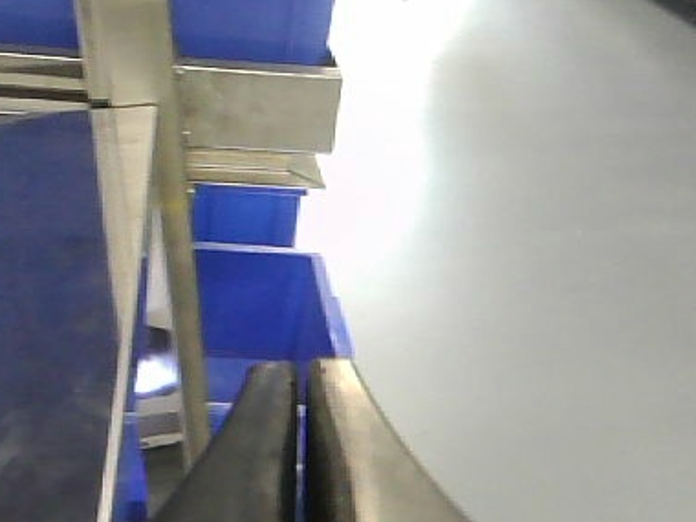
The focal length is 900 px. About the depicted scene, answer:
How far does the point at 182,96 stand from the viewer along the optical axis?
714 mm

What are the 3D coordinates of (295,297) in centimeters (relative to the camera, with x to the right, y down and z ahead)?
(-7.7, 5.4, 135.0)

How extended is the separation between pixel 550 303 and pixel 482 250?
0.231 metres

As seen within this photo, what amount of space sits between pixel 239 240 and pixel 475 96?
158.7 cm

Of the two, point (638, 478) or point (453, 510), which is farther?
point (638, 478)

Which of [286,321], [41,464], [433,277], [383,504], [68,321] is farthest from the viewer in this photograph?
[433,277]

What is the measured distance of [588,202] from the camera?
2185 millimetres

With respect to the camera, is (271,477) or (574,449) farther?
(574,449)

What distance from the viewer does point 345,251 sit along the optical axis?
1.991 meters

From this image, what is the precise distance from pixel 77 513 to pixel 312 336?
3.138 feet

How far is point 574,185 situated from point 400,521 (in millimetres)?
2259

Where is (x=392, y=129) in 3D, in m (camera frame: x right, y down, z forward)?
(0.129, -0.377, 2.581)

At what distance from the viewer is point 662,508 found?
136.1cm

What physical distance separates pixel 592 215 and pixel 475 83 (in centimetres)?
90.8

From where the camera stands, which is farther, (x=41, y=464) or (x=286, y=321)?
(x=286, y=321)

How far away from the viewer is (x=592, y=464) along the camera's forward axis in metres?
1.436

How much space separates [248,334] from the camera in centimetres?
137.4

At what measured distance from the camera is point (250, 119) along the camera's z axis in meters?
0.733

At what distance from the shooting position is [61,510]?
315 mm

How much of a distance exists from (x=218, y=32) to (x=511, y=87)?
7.397 feet

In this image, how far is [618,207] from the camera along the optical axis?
7.072 ft

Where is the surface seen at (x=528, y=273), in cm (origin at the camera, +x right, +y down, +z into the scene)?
(37.3, 2.5, 191.3)

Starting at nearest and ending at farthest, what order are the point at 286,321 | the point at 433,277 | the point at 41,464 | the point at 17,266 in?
the point at 41,464, the point at 17,266, the point at 286,321, the point at 433,277
